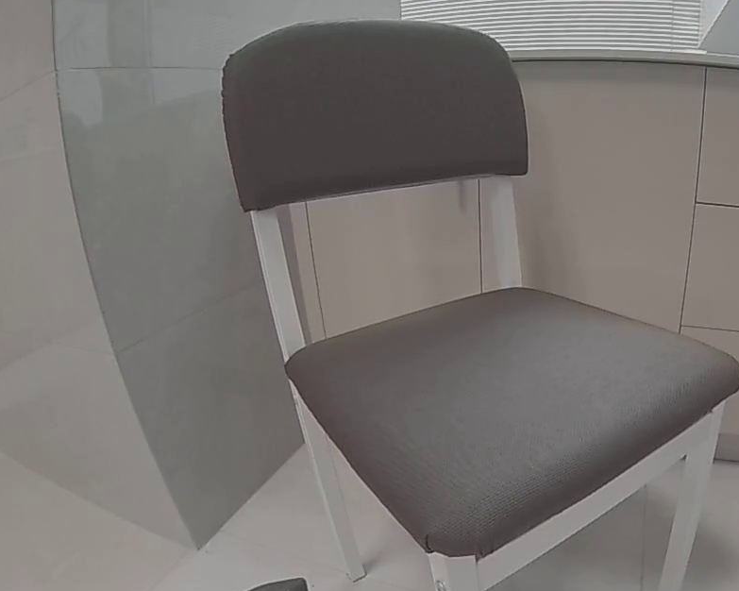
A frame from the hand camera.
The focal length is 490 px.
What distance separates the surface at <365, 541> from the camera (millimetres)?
About 825 mm
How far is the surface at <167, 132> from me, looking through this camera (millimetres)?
About 787 mm
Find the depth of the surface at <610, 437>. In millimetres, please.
About 318 mm
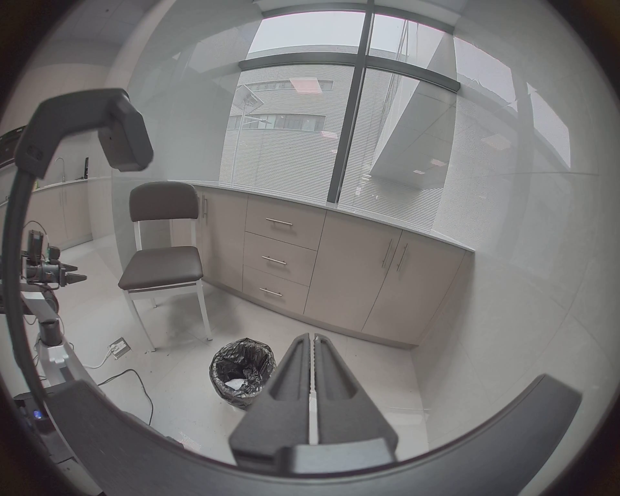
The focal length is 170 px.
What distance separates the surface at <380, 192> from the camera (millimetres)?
About 1140 mm
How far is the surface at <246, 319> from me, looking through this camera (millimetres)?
About 1019 mm
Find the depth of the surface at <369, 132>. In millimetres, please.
About 1035 mm
